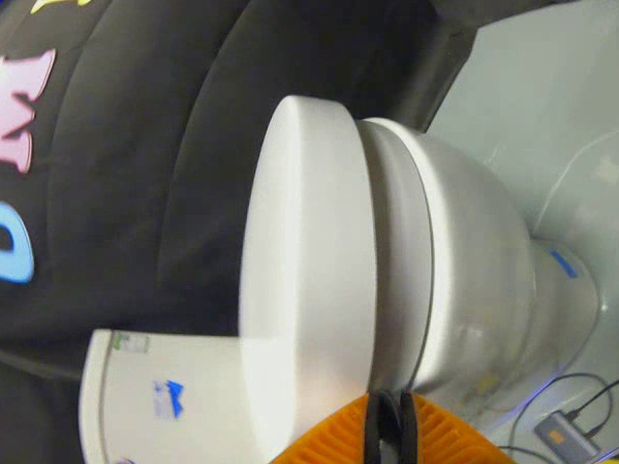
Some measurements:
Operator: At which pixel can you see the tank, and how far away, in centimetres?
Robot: (x=167, y=414), 39.3 cm
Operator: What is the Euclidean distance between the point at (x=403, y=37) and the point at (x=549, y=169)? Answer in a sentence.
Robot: From the point at (x=403, y=37) to the point at (x=549, y=169) it is 55.7 cm.
